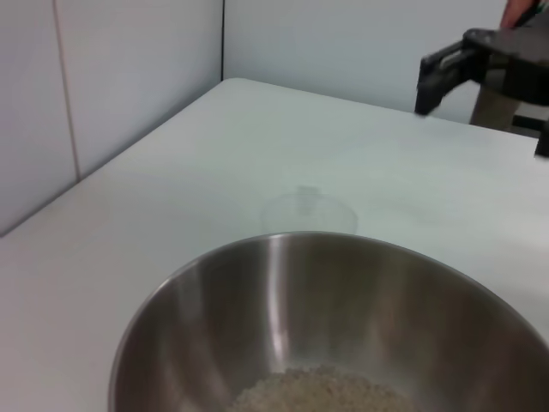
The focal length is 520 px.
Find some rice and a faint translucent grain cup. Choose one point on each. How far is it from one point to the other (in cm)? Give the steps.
Rice: pixel (326, 390), depth ≈ 34.2 cm
Faint translucent grain cup: pixel (309, 210), depth ≈ 52.2 cm
Gap across the image ≈ 11.7 cm
Depth gap = 52.2 - 34.2 = 18.0 cm
Distance = √(gap across the image² + depth gap²) = √(11.7² + 18.0²) = 21.5 cm
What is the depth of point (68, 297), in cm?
40.0
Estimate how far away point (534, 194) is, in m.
0.58
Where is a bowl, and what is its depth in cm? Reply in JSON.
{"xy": [283, 310], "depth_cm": 34.8}
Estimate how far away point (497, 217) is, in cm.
53.6
